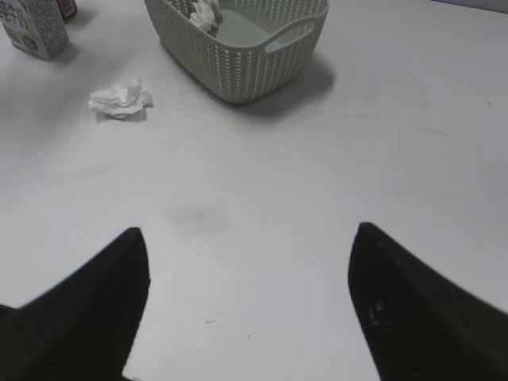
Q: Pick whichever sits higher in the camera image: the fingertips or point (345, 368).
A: In the camera image, the fingertips appear higher than point (345, 368).
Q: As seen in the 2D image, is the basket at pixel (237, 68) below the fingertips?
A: No.
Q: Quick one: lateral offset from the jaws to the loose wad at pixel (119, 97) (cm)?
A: 13.9 cm left, more or less.
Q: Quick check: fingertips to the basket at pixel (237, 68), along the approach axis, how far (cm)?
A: Still 29.5 cm.
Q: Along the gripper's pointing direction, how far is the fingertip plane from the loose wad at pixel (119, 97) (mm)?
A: I'd say 330 mm.
